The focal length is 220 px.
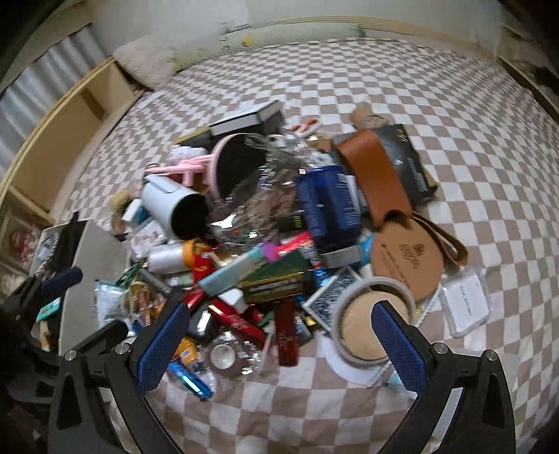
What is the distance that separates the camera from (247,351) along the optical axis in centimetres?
21.3

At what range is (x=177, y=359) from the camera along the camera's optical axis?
0.229 m

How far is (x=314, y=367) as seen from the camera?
204 mm

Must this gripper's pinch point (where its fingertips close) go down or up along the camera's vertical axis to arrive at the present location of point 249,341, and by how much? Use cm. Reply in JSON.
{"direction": "down", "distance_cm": 7.5}

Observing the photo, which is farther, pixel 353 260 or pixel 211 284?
pixel 211 284

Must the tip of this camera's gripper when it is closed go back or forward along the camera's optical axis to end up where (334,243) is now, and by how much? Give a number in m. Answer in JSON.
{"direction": "forward", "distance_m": 0.056}

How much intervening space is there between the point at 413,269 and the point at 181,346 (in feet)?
0.935

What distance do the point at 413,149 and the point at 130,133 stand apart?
78.6cm

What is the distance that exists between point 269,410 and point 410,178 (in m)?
0.304

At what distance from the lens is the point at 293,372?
0.206 m

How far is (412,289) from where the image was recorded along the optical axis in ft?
0.623

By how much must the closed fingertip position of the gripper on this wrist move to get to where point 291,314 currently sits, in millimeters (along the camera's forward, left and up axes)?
(84, -9, -39)

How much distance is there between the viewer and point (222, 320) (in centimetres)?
22.2

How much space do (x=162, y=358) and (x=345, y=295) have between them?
159mm

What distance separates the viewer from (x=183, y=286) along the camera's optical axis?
27.9 centimetres

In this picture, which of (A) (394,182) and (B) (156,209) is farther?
(B) (156,209)

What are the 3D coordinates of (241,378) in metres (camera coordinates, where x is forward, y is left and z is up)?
(0.211, 0.046, -0.159)

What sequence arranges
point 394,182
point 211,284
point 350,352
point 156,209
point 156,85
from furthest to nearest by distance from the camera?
point 156,85
point 156,209
point 211,284
point 394,182
point 350,352

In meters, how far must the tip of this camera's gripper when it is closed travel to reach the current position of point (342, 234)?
0.084

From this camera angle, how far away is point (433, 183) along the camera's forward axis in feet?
0.736

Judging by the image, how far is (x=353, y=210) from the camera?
18.5 cm

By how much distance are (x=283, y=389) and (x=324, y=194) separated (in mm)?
208

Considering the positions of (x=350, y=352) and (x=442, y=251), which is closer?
(x=350, y=352)

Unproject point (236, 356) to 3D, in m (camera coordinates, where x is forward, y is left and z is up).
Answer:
(0.206, 0.048, -0.125)

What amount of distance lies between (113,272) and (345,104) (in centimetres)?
55.4

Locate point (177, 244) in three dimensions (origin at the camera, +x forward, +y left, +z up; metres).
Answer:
(0.271, 0.142, -0.005)

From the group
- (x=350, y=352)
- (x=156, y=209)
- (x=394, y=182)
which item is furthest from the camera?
(x=156, y=209)
